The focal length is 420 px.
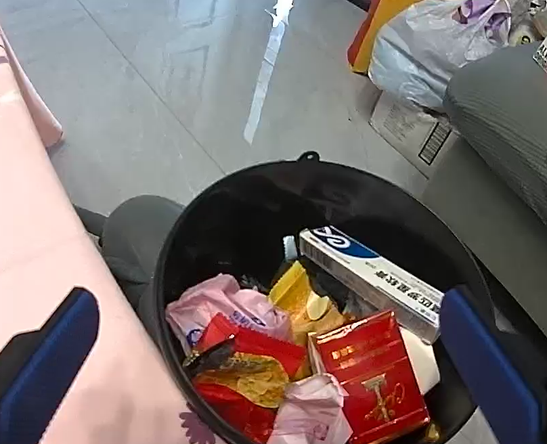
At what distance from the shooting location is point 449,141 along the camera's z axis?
0.915 metres

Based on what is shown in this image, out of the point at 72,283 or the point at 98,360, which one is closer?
the point at 98,360

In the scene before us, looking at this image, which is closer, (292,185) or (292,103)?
(292,185)

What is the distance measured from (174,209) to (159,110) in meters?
0.544

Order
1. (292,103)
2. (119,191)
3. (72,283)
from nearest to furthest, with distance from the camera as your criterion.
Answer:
(72,283) < (119,191) < (292,103)

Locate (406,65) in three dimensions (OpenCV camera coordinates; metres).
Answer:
(0.313, -0.357, 0.886)

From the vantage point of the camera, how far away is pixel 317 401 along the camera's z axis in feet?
0.766

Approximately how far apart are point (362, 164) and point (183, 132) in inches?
17.10

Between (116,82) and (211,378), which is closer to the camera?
(211,378)

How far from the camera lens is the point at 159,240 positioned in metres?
0.444

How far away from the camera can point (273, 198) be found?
321 mm

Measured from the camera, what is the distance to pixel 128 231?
45.1 cm

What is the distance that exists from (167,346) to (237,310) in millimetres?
55

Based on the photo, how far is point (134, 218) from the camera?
0.460 metres

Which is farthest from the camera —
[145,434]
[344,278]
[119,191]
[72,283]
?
[119,191]

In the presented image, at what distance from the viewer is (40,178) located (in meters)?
0.252

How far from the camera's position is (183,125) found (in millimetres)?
926

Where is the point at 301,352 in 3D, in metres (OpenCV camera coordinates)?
(0.018, 0.085, 0.259)

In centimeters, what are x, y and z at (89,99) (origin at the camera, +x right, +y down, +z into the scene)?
(-44.6, -28.8, 90.4)

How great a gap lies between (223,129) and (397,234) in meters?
0.695

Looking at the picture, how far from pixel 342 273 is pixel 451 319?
0.207 m

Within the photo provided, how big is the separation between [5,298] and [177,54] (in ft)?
3.422

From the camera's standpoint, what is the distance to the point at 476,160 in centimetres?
65.7
